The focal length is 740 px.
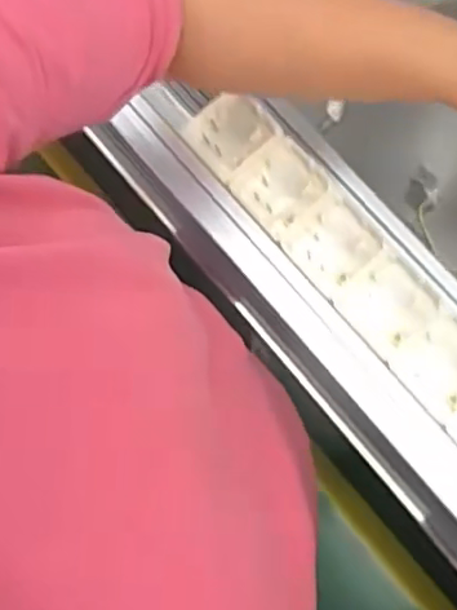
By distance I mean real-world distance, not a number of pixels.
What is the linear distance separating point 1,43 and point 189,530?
0.683 ft

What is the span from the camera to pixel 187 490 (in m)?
0.322

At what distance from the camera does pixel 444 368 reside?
0.451m

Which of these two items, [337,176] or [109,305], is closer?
[109,305]

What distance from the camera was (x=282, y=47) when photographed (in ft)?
1.277

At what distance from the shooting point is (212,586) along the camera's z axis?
317mm

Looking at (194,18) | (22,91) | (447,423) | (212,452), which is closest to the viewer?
(22,91)

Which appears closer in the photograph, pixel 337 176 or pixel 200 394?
pixel 200 394

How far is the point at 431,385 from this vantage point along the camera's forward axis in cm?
45.3

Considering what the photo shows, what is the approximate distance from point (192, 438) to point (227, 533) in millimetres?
47

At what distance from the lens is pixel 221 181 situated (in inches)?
19.84

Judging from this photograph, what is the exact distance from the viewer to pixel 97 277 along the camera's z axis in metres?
0.294

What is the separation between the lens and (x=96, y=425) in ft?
0.945

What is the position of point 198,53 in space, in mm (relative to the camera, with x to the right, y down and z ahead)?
(-17, -137, 397)

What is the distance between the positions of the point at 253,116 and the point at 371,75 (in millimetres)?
116

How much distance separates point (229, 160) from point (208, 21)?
0.417 ft

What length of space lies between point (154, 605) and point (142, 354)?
9.6cm

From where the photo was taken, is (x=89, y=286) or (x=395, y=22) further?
(x=395, y=22)

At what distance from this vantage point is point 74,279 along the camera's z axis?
0.931ft

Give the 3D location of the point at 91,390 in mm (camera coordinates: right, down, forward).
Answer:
(-52, 33, 288)

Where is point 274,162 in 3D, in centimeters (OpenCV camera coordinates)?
(3.0, -9.4, 48.2)

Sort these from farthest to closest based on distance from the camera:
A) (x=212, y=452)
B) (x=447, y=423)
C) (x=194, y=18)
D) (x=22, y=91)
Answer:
(x=447, y=423) → (x=194, y=18) → (x=212, y=452) → (x=22, y=91)

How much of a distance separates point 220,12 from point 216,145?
125mm
